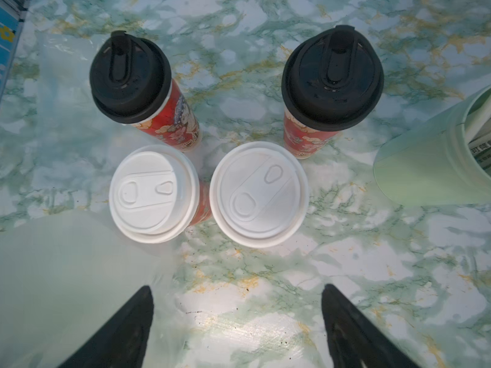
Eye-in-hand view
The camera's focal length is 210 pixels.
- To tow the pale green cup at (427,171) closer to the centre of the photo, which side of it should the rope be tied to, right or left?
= left
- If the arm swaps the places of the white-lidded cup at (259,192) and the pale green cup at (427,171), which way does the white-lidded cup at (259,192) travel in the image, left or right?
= right
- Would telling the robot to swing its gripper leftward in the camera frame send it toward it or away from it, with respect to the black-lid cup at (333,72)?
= away from it
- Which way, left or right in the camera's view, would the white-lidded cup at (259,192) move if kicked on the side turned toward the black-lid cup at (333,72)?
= left
